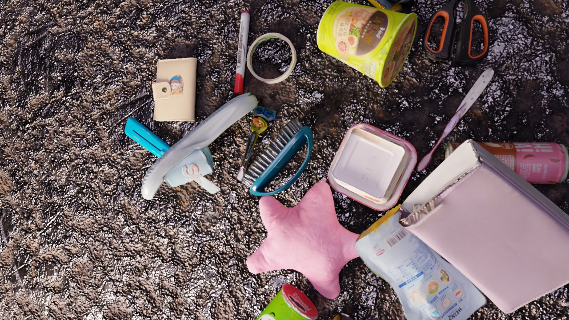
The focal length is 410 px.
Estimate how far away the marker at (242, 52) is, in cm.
71.4
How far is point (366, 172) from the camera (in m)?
0.534
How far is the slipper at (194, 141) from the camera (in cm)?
68.1
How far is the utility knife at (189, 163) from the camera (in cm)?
73.9
